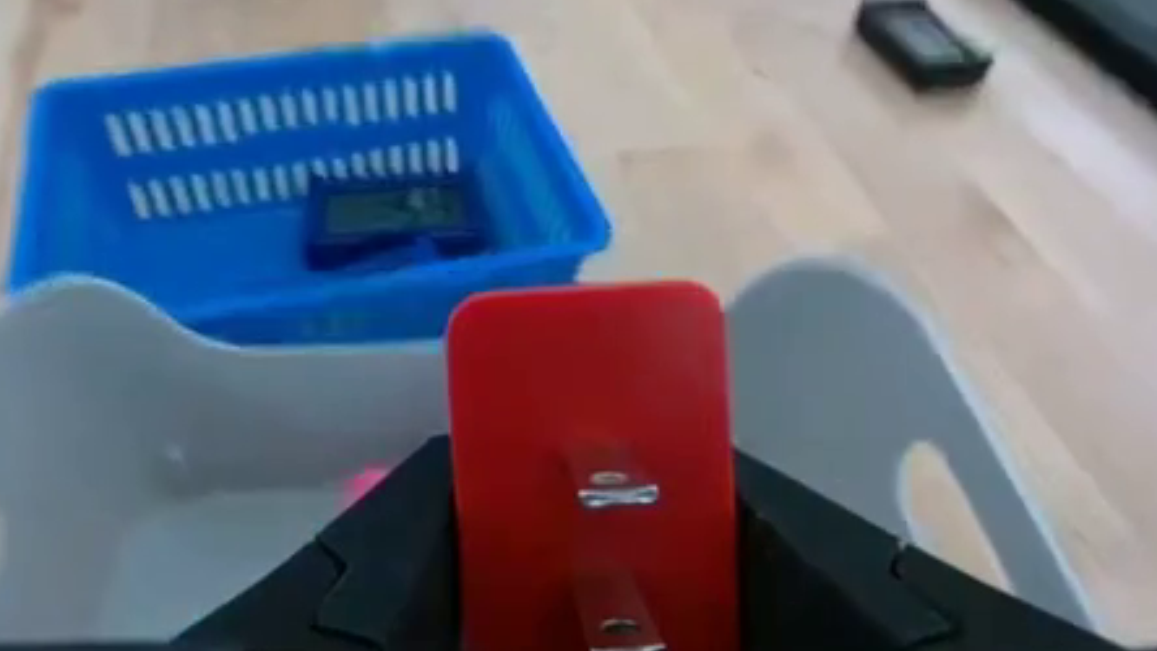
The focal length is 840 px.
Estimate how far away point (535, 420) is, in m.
0.087
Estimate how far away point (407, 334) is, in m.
0.220
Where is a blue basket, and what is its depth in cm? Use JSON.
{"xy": [181, 154], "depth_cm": 27.7}
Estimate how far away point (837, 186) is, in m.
0.326
